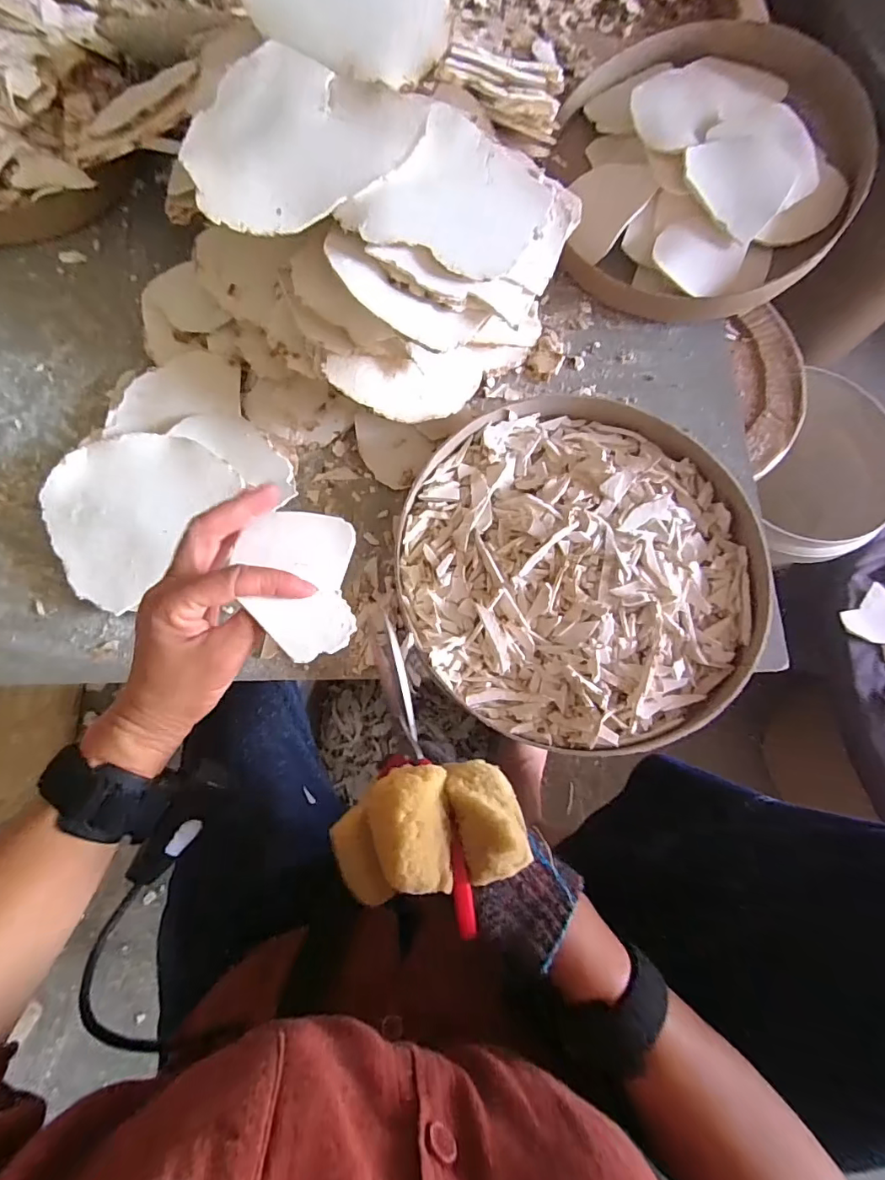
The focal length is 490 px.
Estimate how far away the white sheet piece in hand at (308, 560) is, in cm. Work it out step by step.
Opposite edges: (293, 511), (294, 663)
Physical size ≈ 9.2 cm
Apparent size = √((294 − 293)² + (663 − 511)²) = 152 px
Depth = focal length × physical size / apparent size = 490 × 9.2 / 152 = 29.7 cm
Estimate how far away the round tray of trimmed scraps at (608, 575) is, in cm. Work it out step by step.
Opposite edges: (394, 575), (772, 575)
Physical size ≈ 32.7 cm
Apparent size = 772 − 394 = 378 px
Depth = focal length × physical size / apparent size = 490 × 32.7 / 378 = 42.4 cm
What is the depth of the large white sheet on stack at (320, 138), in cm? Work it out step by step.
Opposite edges: (219, 82), (410, 153)
Physical size ≈ 15.4 cm
Apparent size = √((410 − 219)² + (153 − 82)²) = 204 px
Depth = focal length × physical size / apparent size = 490 × 15.4 / 204 = 37.0 cm
